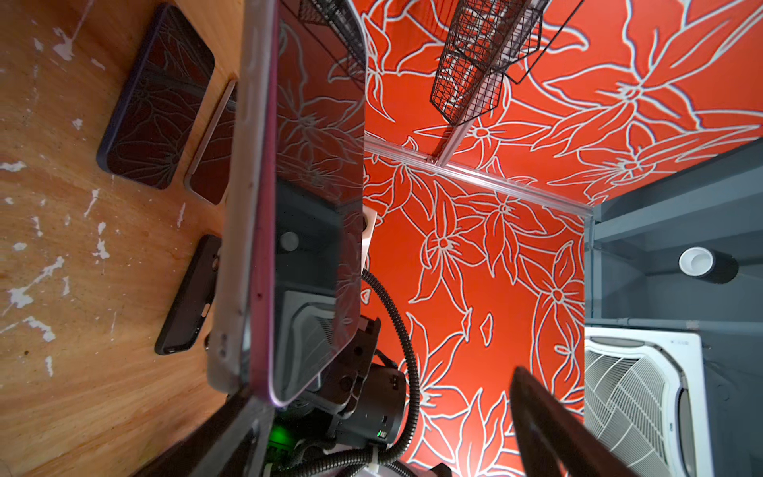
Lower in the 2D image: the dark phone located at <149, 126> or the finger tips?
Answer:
the finger tips
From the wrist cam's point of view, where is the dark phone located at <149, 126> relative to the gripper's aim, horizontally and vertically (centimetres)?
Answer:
21.1 centimetres left; 5.7 centimetres up
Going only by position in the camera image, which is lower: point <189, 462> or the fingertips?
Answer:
point <189, 462>
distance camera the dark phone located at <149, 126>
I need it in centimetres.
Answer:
24.0 centimetres
